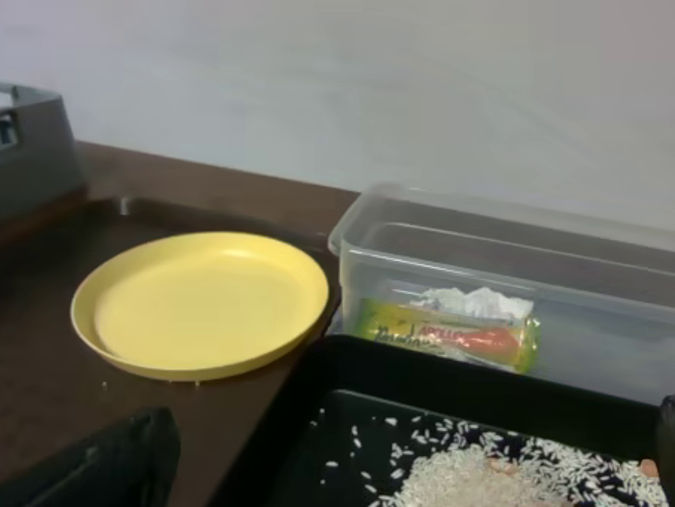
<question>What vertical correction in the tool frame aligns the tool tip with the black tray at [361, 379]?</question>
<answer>Down: 0.131 m.</answer>
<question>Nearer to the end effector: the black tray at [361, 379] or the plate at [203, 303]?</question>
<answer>The black tray.</answer>
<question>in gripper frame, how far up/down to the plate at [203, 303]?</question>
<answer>Down: 0.117 m.</answer>
